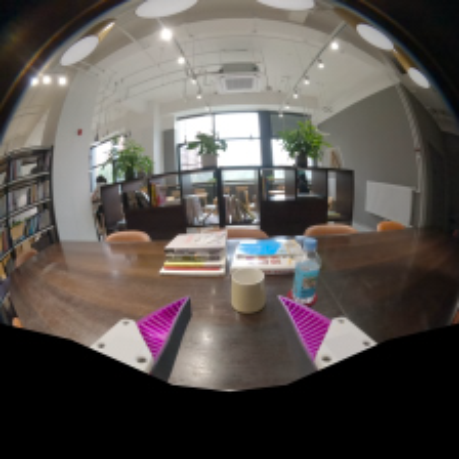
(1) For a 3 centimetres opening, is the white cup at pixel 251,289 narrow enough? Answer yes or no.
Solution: no
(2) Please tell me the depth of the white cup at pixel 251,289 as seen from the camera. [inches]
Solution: 15.4 inches
